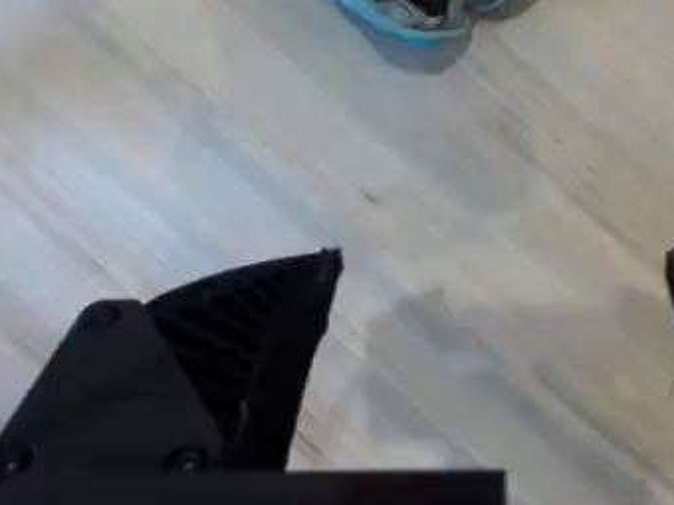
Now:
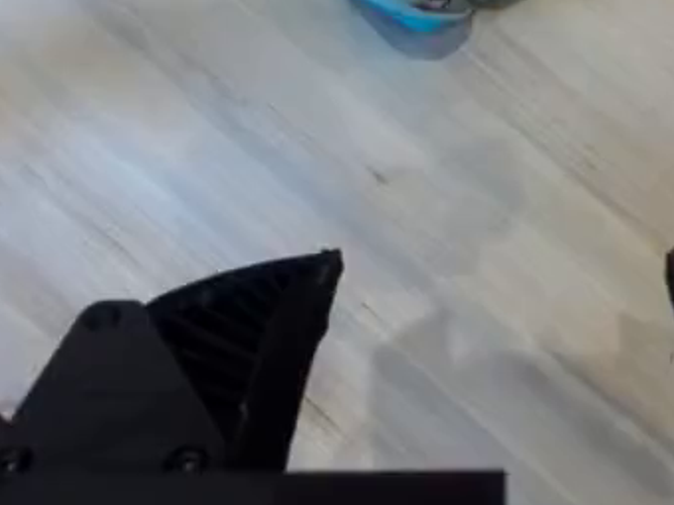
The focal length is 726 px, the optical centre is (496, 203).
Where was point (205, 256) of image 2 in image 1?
[188, 278]
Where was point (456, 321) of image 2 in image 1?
[449, 351]
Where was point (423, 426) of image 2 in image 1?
[412, 458]
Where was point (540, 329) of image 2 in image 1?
[535, 360]
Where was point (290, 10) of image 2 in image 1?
[278, 18]
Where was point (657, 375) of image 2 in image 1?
[655, 409]
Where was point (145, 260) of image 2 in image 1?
[127, 281]
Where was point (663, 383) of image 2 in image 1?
[661, 418]
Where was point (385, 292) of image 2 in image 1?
[375, 319]
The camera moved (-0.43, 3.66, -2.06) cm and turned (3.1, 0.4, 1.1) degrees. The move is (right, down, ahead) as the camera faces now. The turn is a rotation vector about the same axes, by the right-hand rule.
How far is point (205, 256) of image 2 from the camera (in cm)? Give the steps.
In image 1: (188, 278)
Lens distortion: small
Without the rotation = (188, 278) rotated by (-3.1, -0.4, -1.1) degrees = (182, 324)
Parallax in y = 324 - 256 = 68 px
Pixels from centre = 324 - 203 = 121 px
Depth = (focal length * move down - pixels from centre * move ahead) / parallax = (726 * 3.66 - 121 * (-2.06)) / 68 = (2657.16 - (-249.26)) / 68 = 2906.42 / 68 = 42.7 cm
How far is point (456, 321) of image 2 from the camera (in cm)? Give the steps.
In image 1: (449, 351)
Lens distortion: small
Without the rotation = (449, 351) rotated by (-3.1, -0.4, -1.1) degrees = (447, 393)
Parallax in y = 393 - 321 = 72 px
Pixels from centre = 393 - 203 = 190 px
Depth = (focal length * move down - pixels from centre * move ahead) / parallax = (726 * 3.66 - 190 * (-2.06)) / 72 = (2657.16 - (-391.4)) / 72 = 3048.56 / 72 = 42.3 cm
